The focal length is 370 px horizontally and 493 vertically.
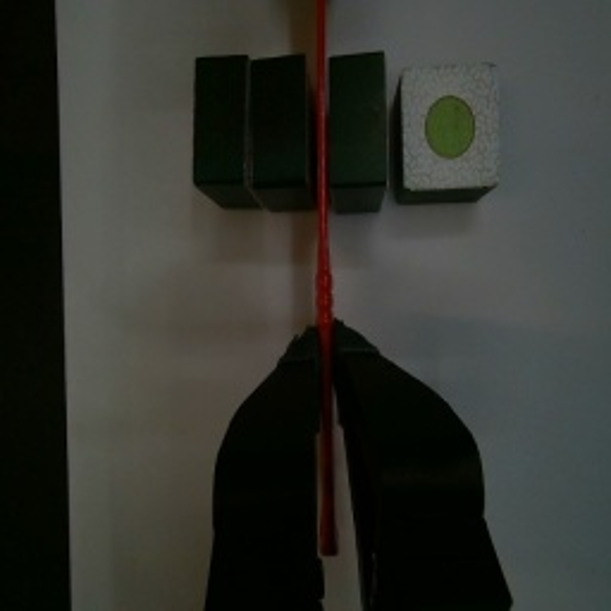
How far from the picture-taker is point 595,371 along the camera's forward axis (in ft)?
0.509

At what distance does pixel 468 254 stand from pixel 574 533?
0.323 ft

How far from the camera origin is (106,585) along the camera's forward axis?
0.580ft

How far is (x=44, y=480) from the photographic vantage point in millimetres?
180

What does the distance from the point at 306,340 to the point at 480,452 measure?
93mm

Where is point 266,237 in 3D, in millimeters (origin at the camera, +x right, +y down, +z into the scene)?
(-19, -23, 169)

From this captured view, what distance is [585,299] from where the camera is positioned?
155 mm

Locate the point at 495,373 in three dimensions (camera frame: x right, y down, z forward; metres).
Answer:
(0.080, 0.022, 0.159)

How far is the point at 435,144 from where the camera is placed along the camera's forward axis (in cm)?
13.5

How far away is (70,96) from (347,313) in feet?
0.507

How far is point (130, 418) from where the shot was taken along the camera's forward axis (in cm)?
17.6

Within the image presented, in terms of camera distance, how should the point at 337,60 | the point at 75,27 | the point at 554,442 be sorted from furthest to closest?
the point at 75,27 → the point at 554,442 → the point at 337,60

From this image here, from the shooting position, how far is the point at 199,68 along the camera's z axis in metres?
0.139

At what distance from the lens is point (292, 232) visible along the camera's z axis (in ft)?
0.551

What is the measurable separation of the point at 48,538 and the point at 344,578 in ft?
0.470

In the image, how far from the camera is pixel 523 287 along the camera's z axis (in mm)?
158

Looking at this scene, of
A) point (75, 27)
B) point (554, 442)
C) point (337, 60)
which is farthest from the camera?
point (75, 27)

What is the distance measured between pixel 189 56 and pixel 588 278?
191 mm

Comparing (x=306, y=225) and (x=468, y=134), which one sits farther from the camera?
(x=306, y=225)

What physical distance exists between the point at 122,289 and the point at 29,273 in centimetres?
4.9

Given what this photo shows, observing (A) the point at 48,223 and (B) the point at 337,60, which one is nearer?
(B) the point at 337,60

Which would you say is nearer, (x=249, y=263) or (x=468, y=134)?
(x=468, y=134)

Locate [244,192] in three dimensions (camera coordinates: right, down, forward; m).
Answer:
(-0.025, -0.033, 0.144)
